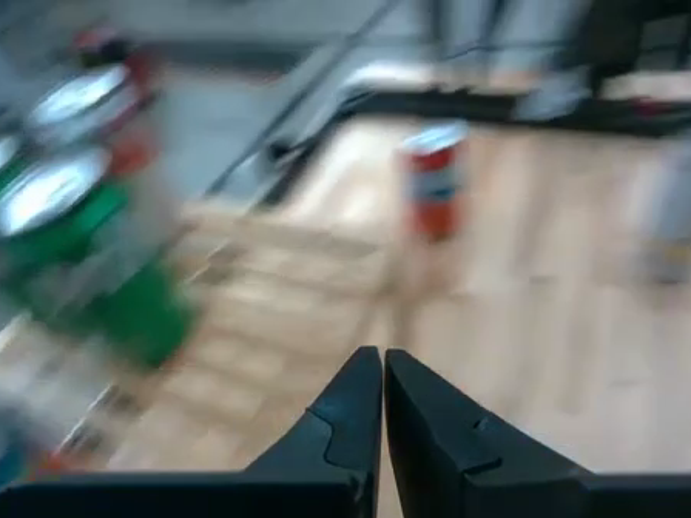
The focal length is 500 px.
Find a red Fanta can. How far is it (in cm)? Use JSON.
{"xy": [432, 148], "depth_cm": 50.9}
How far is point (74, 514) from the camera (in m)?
0.035
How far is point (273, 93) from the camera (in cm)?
275.3
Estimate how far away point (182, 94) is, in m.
2.928
